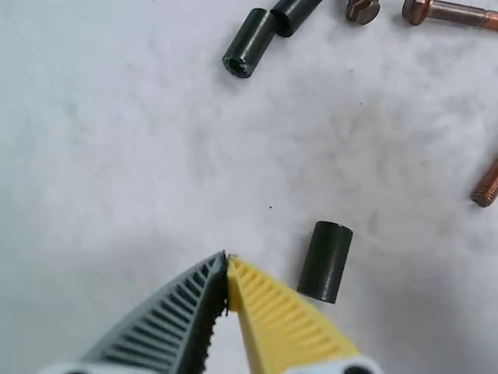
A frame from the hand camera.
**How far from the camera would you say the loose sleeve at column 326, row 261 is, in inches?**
Estimated at 6.1 in.

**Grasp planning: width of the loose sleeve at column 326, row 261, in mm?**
It's about 17 mm across.

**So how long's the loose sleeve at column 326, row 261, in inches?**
Around 1.3 in long.

